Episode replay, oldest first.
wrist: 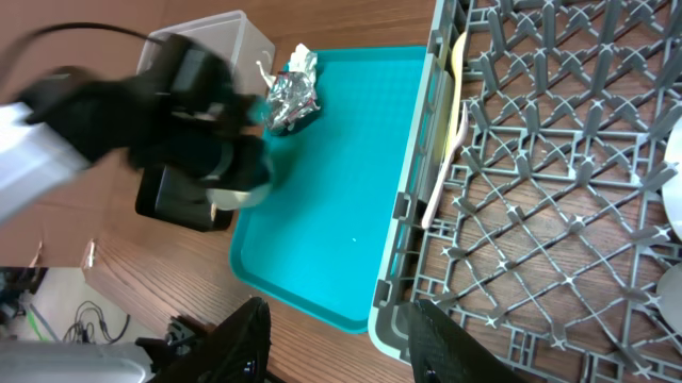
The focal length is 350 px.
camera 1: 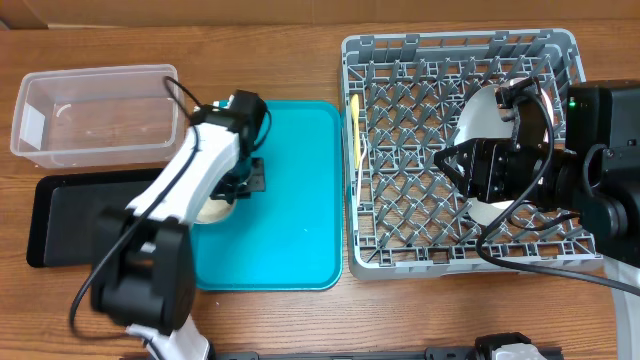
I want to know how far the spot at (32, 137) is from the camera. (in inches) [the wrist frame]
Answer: The depth is 9.9 in.
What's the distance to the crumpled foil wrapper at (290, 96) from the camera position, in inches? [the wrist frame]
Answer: Estimated at 22.1 in.
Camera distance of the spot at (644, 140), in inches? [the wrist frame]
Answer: Maybe 13.3 in.
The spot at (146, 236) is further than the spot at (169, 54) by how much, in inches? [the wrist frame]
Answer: Close to 17.7 in.
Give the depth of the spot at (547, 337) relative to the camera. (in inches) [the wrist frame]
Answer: About 13.8 in.
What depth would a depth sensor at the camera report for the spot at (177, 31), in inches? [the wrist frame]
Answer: Looks like 27.9 in.
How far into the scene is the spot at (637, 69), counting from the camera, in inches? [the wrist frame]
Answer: Maybe 14.0 in.
